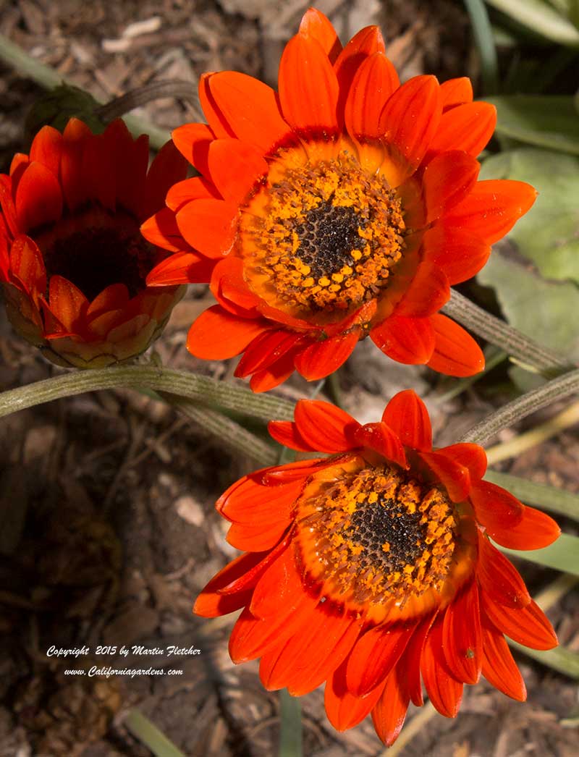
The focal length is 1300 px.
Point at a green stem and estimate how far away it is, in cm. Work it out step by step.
Pixel: (506, 336)
Edges: (448, 302), (566, 370)
Apparent size = sqrt((566 - 448)^2 + (370 - 302)^2) = 136 px
Physical size: about 2.7 cm
Distance = focal length * physical size / apparent size = 1300 * 2.7 / 136 = 25.8 cm
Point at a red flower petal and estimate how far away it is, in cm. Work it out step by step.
Pixel: (464, 635)
Edges: (463, 682), (472, 580)
Apparent size = sqrt((472 - 463)^2 + (682 - 580)^2) = 102 px
Physical size: about 1.8 cm
Distance = focal length * physical size / apparent size = 1300 * 1.8 / 102 = 22.9 cm
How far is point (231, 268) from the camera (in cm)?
23.7
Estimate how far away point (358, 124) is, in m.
0.24
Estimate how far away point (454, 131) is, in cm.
23.0
